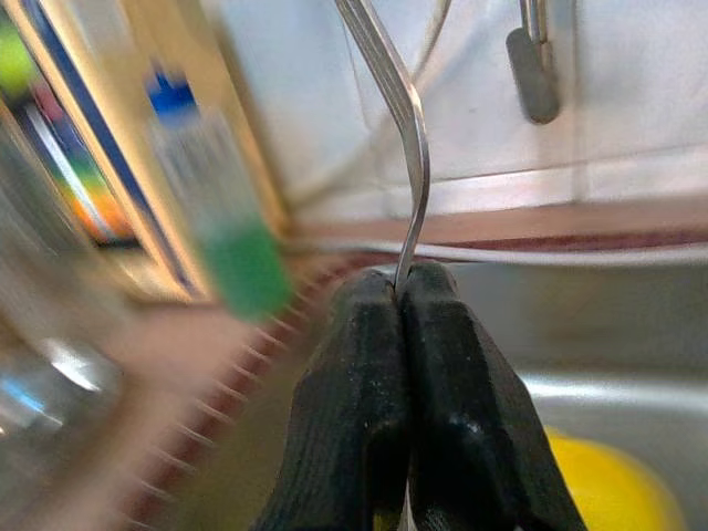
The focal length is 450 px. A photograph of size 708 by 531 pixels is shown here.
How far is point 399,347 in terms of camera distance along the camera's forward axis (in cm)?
6.8

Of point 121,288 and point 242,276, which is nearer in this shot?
point 242,276

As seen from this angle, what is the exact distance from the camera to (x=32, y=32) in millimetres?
313

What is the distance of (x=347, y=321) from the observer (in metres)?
0.073

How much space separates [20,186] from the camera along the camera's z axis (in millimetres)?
368

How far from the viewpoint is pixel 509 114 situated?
39.5cm

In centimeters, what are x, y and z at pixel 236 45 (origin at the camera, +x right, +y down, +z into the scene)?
(-12.1, -22.5, 46.0)

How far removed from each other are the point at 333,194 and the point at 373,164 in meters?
0.062

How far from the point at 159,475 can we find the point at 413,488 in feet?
0.815

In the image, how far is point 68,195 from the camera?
1.297 ft

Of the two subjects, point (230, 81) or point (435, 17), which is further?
point (230, 81)

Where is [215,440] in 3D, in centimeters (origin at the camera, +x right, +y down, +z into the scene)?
(-9.2, 12.2, 29.8)

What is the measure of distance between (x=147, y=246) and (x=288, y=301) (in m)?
0.133

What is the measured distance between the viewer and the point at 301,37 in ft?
1.410

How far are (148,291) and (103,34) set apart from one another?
221mm

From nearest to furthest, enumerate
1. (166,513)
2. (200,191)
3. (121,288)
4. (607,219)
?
(166,513) < (200,191) < (607,219) < (121,288)

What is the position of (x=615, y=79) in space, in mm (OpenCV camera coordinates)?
(213, -147, 353)

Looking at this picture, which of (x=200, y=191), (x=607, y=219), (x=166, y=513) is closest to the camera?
(x=166, y=513)

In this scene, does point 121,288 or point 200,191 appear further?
point 121,288

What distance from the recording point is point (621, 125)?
0.368 metres

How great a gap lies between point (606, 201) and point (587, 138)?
0.062m

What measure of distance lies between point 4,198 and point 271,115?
0.837 ft

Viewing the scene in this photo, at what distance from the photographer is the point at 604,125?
1.221 ft
